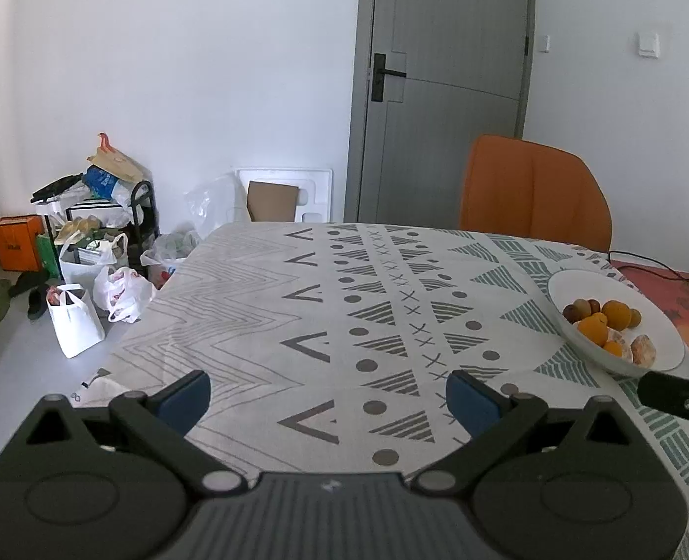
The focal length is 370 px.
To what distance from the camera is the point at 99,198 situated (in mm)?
1540

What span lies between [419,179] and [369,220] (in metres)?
0.335

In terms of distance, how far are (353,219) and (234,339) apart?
5.198ft

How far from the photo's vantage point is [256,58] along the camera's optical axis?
1455 mm

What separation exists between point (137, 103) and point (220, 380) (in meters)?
1.818

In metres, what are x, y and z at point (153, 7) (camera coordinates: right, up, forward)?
(-0.922, 1.355, 1.244)

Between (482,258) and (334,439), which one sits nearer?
(334,439)

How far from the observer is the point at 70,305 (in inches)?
43.27

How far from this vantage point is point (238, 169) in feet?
5.621

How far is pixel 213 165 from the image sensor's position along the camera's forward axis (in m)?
1.692

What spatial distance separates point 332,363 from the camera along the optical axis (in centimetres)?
31.5

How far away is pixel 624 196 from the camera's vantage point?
3.270ft

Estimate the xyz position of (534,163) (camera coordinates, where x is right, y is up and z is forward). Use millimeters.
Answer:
(506, 309, 845)

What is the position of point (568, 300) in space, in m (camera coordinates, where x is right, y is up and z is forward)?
(0.288, -0.025, 0.406)

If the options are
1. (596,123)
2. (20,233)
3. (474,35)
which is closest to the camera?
(596,123)

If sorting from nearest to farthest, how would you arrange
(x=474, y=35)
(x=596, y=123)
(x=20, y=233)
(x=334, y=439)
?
(x=334, y=439) < (x=596, y=123) < (x=474, y=35) < (x=20, y=233)

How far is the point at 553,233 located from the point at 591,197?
0.159 metres

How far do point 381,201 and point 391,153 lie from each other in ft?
0.820

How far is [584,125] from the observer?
46.15 inches

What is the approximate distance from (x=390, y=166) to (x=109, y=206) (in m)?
1.430

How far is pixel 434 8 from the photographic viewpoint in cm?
135.4

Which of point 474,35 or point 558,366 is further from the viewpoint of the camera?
point 474,35

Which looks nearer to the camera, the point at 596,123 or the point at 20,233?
the point at 596,123
